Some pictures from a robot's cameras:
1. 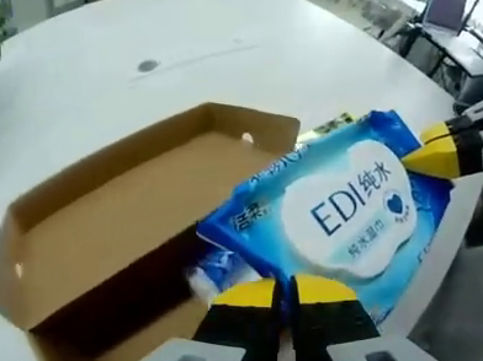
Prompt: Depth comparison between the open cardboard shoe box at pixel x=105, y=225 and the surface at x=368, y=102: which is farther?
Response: The surface at x=368, y=102

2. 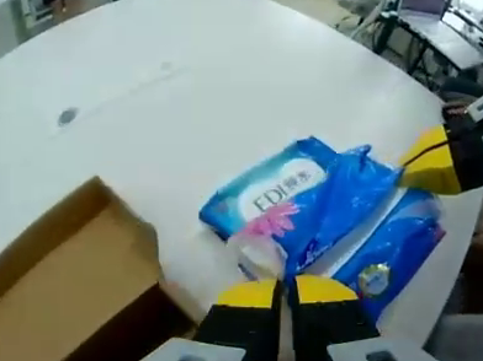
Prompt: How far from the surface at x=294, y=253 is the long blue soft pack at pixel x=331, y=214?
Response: Approximately 0.031 m

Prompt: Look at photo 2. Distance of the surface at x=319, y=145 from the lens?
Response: Approximately 0.314 m

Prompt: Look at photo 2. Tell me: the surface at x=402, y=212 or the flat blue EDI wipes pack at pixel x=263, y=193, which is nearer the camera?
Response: The surface at x=402, y=212

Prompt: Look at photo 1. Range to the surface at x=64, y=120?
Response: Approximately 0.359 m

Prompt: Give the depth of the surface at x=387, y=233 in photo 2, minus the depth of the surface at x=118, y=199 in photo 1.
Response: -0.128 m

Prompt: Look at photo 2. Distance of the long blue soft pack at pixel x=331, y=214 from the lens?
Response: Approximately 0.132 m

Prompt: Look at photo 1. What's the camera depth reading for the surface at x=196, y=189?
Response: Approximately 0.235 m

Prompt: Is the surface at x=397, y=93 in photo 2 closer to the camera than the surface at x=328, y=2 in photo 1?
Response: Yes

